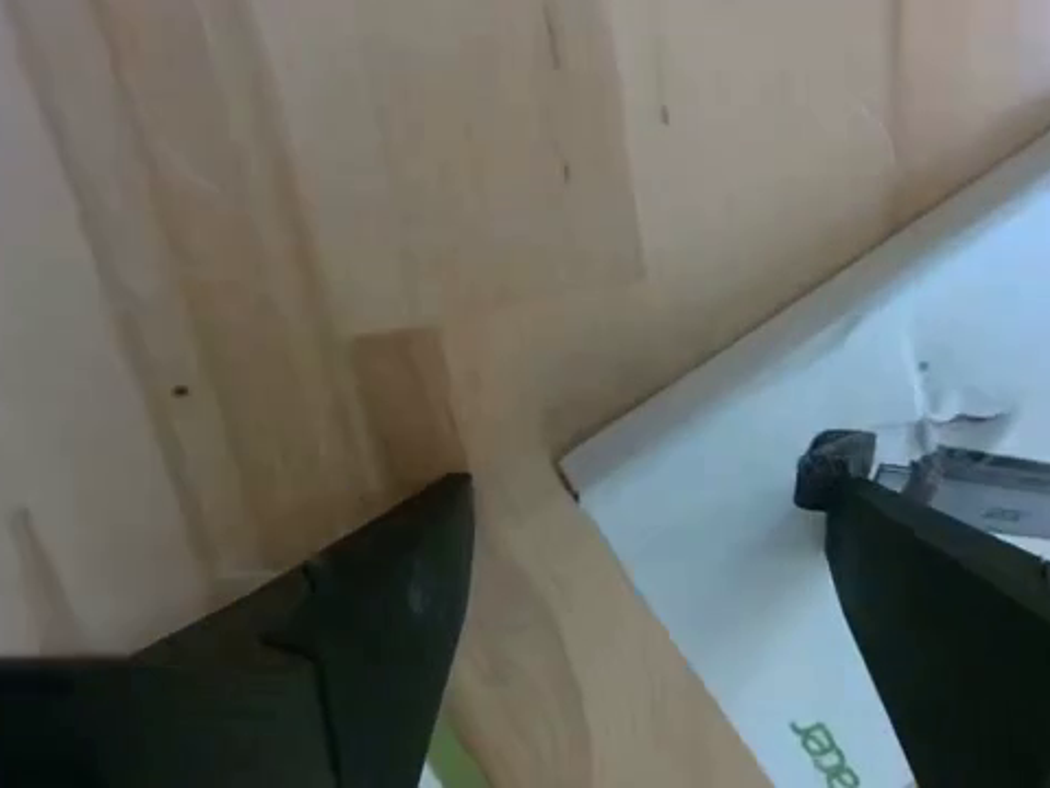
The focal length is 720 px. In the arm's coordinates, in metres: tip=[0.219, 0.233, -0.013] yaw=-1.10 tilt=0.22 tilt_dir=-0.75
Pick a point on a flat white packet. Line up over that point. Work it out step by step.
Flat white packet: pixel (996, 416)
Spot straight below the gripper: (665, 515)
Error right in the picture ≈ 0.049 m
Error up in the picture ≈ 0.015 m
Picture right, in the arm's axes = (cos(yaw), sin(yaw)) = (cos(-1.10), sin(-1.10)) = (0.454, -0.891)
Picture up, in the arm's axes = (-sin(yaw), cos(yaw)) = (0.891, 0.454)
Move = error right × picture right + error up × picture up = 0.049 × (0.454, -0.891) + 0.015 × (0.891, 0.454) = (0.036, -0.037) m
New position = tip + move = (0.219, 0.233) + (0.036, -0.037) = (0.255, 0.196) m
Distance to move = √(0.036² + (-0.037)²) = 0.052 m
Lined up before the move (within 0.02 m)? 0.052 ≥ 0.02, so no
